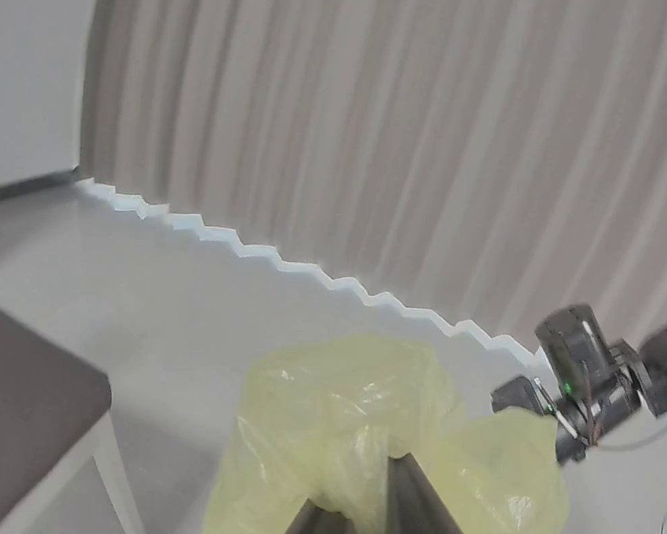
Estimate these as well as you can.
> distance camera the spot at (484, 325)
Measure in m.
1.43m
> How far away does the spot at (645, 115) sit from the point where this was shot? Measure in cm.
93cm
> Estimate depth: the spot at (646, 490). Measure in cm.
78cm
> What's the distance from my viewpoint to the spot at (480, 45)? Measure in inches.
42in
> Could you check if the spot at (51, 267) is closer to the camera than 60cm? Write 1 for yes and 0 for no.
0
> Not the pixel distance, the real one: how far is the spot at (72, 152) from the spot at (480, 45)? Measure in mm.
2133mm
